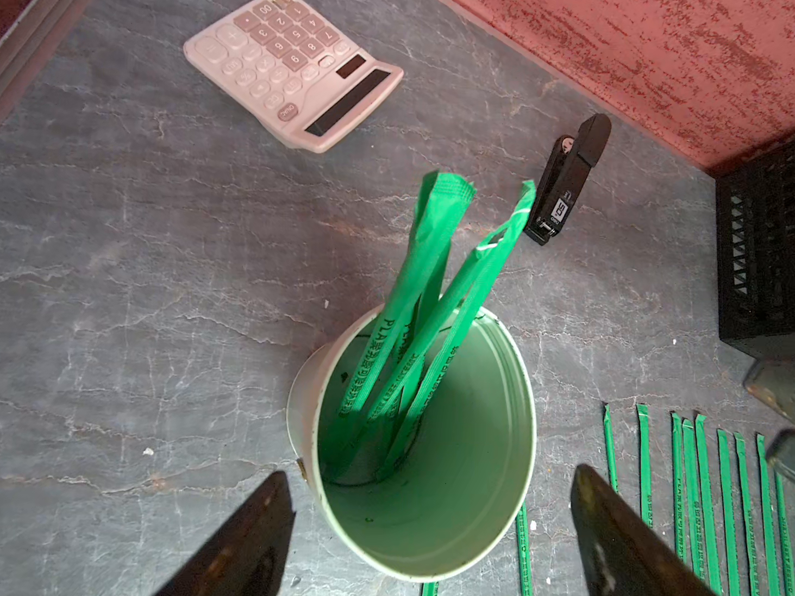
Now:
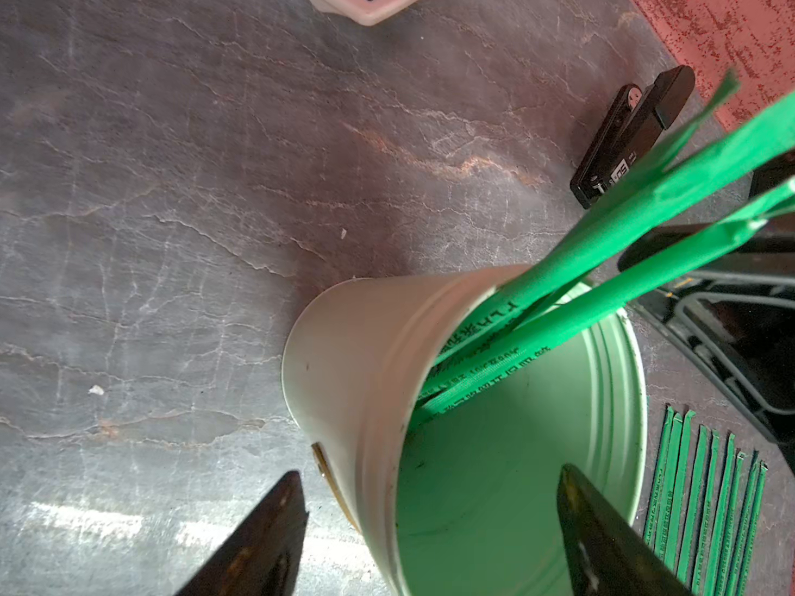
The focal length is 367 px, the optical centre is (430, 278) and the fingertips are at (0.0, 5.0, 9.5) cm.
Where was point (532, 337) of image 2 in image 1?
[418, 342]
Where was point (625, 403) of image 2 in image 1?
[520, 390]
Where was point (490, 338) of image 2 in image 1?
[400, 352]
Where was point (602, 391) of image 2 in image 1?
[508, 384]
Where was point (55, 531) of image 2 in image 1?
[122, 567]
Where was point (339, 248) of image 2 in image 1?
[324, 315]
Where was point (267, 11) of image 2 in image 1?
[253, 157]
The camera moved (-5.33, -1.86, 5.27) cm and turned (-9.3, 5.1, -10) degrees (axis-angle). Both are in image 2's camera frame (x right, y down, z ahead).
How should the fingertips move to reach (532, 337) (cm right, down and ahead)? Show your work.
Same point in image 1: (418, 342)
Lens distortion: small
Without the rotation = (418, 342) rotated by (9.3, -5.1, 10) degrees = (380, 276)
Parallax in x = 380 − 532 = -152 px
Pixels from centre = 380 − 430 = -50 px
Depth = (focal length × move right − pixels from centre × move ahead) / parallax = (367 × (-5.33) − (-50) × 5.27) / (-152) = (-1956.11 − (-263.5)) / (-152) = -1692.61 / (-152) = 11.1 cm
Right of the camera = (x − centre x) × depth / focal length = (532 − 430) × 11.1 / 367 = 3.1 cm
Down from the camera = (y − centre y) × depth / focal length = (337 − 278) × 11.1 / 367 = 1.8 cm
Offset = (right, down, depth) − fingertips = (3.1, 1.8, 11.1) − (0.0, 5.0, 9.5) = (3.1, -3.2, 1.6) cm
Would the fingertips close on that exact spot? no
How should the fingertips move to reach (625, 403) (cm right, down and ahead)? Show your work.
Same point in image 1: (520, 390)
Lens distortion: small
Without the rotation = (520, 390) rotated by (9.3, -5.1, 10) degrees = (469, 337)
Parallax in x = 469 − 625 = -156 px
Pixels from centre = 469 − 430 = 39 px
Depth = (focal length × move right − pixels from centre × move ahead) / parallax = (367 × (-5.33) − 39 × 5.27) / (-156) = (-1956.11 − 205.53) / (-156) = -2161.64 / (-156) = 13.9 cm
Right of the camera ≈ 7.4 cm
Down from the camera ≈ 4.5 cm
Offset = (right, down, depth) − fingertips = (7.4, 4.5, 13.9) − (0.0, 5.0, 9.5) = (7.4, -0.5, 4.4) cm
Would the fingertips close on that exact spot? no
